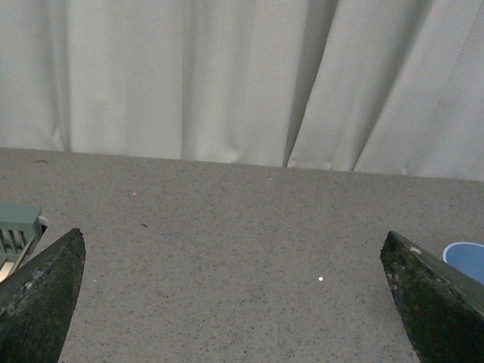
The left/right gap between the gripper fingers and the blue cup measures 26.0 centimetres right.
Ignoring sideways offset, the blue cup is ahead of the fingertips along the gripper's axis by 19.0 centimetres.
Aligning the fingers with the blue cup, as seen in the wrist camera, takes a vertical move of 17.8 centimetres down.
